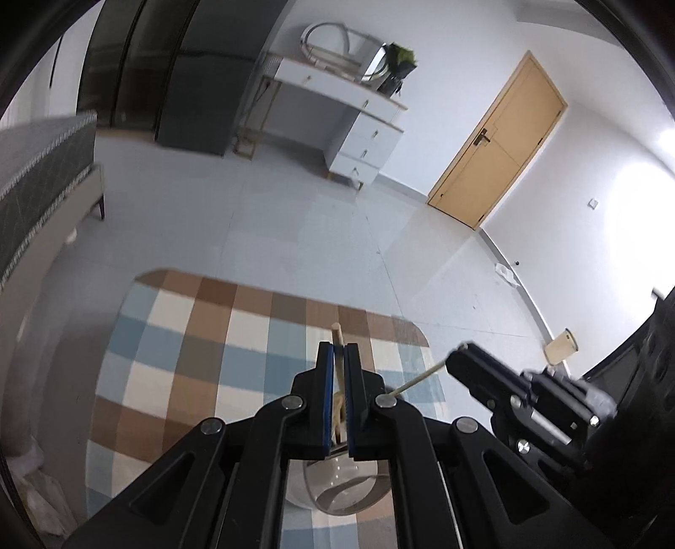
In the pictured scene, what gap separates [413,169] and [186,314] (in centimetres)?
241.4

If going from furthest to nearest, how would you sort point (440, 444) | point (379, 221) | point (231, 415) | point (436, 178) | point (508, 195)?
point (508, 195)
point (436, 178)
point (379, 221)
point (231, 415)
point (440, 444)

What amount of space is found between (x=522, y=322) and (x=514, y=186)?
1.725m

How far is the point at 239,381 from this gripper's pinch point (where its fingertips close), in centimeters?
25.1

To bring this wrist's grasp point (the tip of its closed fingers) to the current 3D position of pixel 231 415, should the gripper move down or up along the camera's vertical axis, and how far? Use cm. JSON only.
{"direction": "down", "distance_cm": 12.9}

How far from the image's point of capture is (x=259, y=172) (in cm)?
143.6

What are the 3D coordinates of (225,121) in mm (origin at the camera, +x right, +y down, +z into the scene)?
(-652, -978, 1203)

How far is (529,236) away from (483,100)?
1.529m

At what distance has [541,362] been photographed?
5.170 ft

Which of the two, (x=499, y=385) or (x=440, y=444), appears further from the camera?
(x=499, y=385)

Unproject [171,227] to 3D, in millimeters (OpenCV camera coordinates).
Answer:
(-659, -240, 869)

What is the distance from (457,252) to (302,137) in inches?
63.37

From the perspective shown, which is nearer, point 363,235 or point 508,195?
point 363,235

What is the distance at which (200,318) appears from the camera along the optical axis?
13.91 inches

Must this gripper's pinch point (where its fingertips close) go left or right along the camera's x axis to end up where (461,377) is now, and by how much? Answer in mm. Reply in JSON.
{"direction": "right", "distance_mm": 71}

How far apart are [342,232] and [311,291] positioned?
0.510 meters

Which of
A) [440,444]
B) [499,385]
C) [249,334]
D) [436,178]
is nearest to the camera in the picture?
[440,444]

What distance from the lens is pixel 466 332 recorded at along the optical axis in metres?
1.311

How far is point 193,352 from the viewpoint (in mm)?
315

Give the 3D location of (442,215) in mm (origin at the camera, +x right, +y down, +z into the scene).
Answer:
(1142, -779, 2565)

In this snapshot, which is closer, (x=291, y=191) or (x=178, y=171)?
(x=178, y=171)

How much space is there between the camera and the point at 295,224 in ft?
4.068

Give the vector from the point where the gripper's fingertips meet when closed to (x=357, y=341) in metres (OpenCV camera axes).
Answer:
(0.038, 0.061, 0.334)

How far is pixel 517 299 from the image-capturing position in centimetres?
213.1

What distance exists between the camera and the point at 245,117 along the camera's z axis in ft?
5.049

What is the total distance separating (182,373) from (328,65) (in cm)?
201.7

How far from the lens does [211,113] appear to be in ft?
3.713
